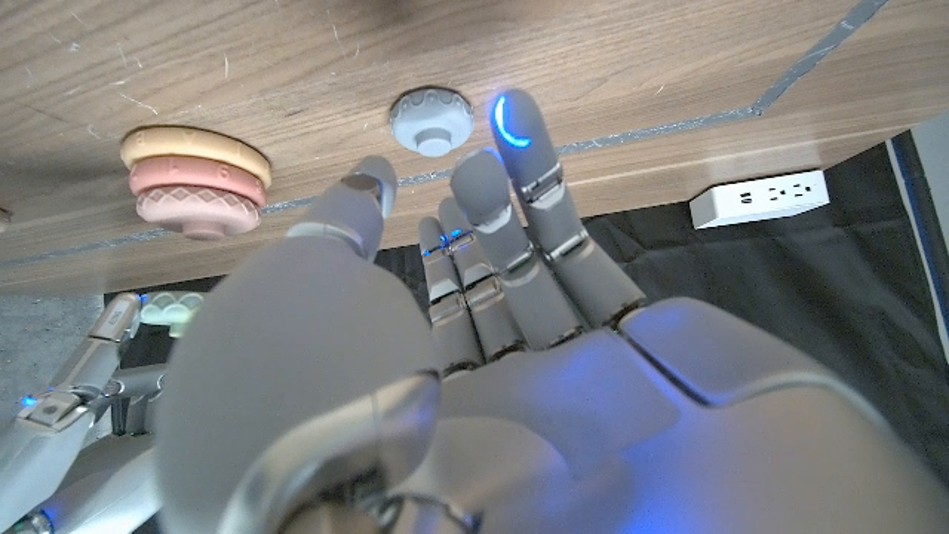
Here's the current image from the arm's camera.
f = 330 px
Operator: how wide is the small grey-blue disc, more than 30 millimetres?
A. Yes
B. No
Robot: A.
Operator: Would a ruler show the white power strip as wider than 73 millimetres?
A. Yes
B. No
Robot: B.
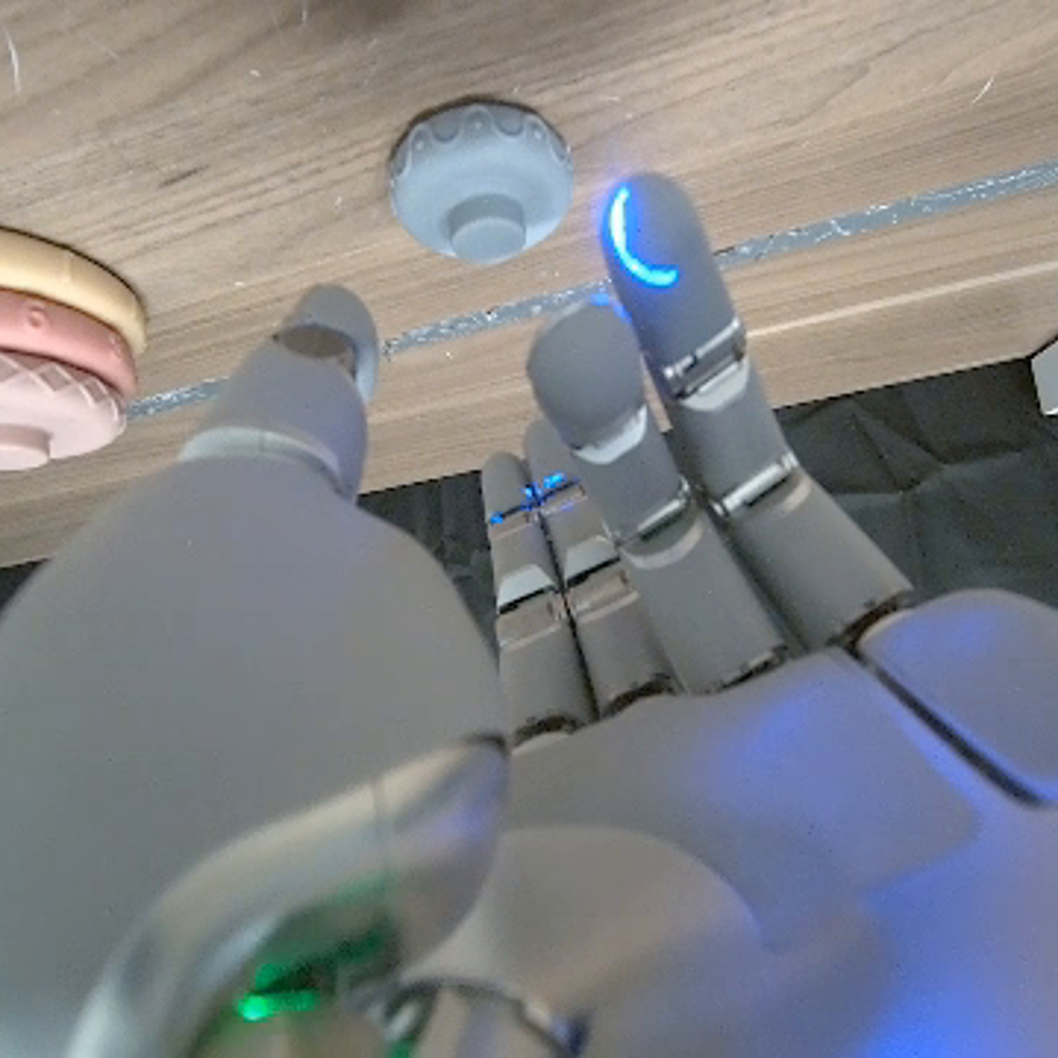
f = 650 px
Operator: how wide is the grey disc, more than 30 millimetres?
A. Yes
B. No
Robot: A.
